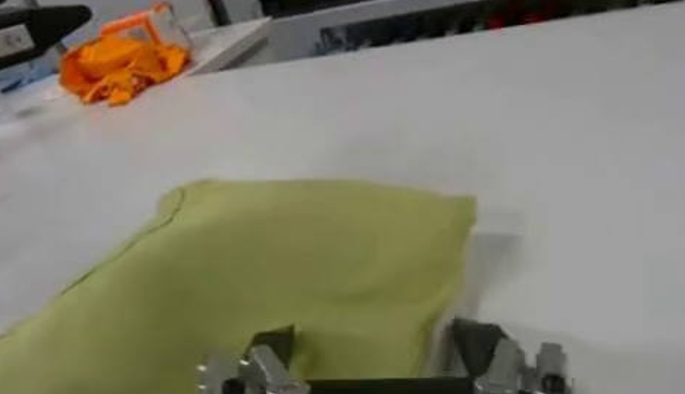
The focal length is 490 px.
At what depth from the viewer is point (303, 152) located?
450 mm

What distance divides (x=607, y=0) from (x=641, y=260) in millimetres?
1038

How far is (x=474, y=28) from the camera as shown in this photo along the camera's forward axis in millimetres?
1198

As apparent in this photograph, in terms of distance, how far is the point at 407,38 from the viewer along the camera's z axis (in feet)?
4.28

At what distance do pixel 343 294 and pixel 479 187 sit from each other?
12.9 centimetres

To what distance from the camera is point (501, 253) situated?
0.27 metres

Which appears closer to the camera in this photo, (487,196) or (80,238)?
(487,196)

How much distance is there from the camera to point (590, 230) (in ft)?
0.85

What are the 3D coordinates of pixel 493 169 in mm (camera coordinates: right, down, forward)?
(104, -18, 333)

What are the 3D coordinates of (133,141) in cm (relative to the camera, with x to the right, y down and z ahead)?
(-26.6, -6.9, 63.9)

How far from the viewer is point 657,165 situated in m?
0.28

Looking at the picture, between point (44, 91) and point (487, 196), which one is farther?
point (44, 91)

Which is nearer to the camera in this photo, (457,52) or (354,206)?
(354,206)

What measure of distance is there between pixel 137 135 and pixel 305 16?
696 mm

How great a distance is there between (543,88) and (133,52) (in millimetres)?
740

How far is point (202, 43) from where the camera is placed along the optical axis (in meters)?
1.03

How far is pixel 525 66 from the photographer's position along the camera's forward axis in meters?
0.44
